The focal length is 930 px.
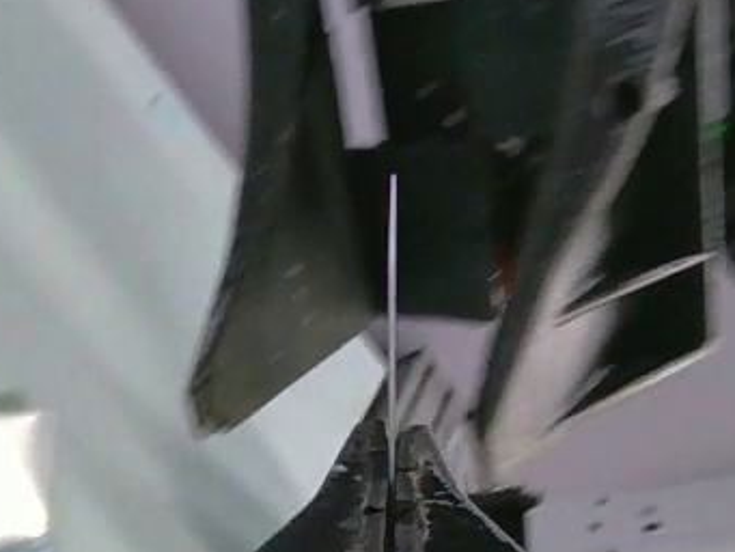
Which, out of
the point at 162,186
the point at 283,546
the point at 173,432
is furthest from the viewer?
the point at 162,186

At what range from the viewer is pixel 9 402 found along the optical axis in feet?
1.54

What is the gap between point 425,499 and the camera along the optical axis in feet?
0.36

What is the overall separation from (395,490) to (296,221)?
126 millimetres

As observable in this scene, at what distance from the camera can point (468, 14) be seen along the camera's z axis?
0.23 meters

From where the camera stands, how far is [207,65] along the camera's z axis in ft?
2.53

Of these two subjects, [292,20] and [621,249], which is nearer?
[621,249]

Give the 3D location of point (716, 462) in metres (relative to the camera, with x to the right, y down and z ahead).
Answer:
(0.312, 0.167, 0.807)

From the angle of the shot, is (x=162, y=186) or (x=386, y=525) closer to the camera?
(x=386, y=525)

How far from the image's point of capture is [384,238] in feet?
0.85

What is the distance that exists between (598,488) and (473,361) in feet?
0.56

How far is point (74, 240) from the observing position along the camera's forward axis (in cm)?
56.5

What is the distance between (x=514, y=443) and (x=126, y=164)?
518mm

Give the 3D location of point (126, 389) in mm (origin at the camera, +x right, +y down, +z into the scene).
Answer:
(-139, 66, 538)

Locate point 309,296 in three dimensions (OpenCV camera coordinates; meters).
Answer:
(-0.014, 0.005, 0.234)

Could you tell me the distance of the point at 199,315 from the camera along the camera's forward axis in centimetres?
62.3

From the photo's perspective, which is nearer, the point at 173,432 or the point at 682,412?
the point at 173,432

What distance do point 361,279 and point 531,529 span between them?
29.9 centimetres

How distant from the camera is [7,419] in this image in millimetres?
424

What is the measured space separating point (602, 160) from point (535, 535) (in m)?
0.36

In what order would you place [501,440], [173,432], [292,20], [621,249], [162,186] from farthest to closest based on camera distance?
1. [162,186]
2. [173,432]
3. [292,20]
4. [621,249]
5. [501,440]

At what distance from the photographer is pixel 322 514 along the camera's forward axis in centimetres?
10.3

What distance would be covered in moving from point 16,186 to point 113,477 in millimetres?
180
